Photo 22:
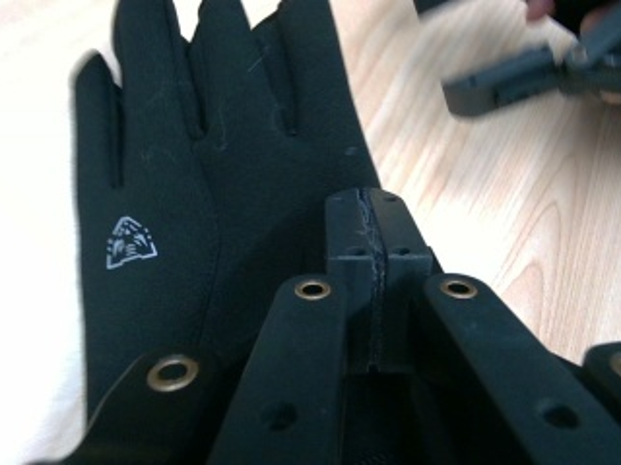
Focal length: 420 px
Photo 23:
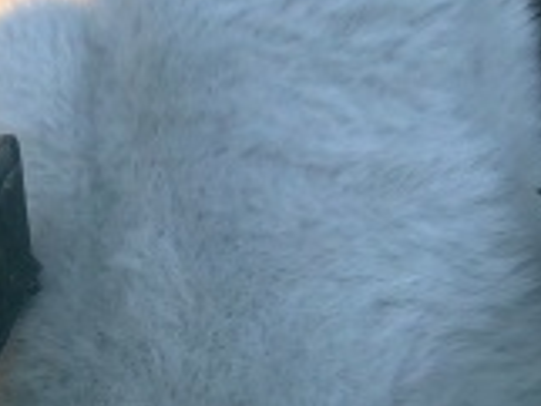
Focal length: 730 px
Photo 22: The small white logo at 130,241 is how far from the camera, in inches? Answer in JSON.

{"answer_in": 5.6}

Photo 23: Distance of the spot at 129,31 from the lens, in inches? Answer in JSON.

{"answer_in": 4.9}

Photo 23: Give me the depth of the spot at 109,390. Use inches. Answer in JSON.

{"answer_in": 4.0}

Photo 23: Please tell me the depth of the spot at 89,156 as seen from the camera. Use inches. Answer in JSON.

{"answer_in": 4.7}

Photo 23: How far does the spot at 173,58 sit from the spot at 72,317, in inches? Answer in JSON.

{"answer_in": 1.8}

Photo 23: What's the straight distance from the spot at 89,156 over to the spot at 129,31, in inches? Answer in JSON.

{"answer_in": 0.9}

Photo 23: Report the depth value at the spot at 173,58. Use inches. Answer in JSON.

{"answer_in": 4.7}

